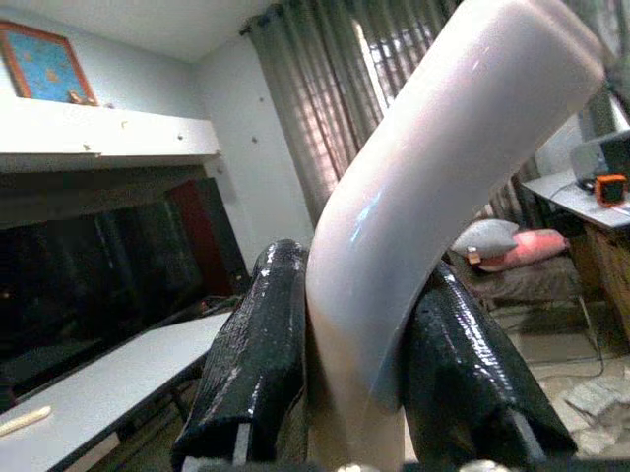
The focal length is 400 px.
depth at the point at x=361, y=185:
6.7 cm
viewer distance to the point at x=227, y=330:
6.8 cm
distance the point at x=361, y=185 to the point at x=313, y=337:
2.9 cm
deeper of the point at x=134, y=392 and the point at x=313, y=337:
the point at x=134, y=392
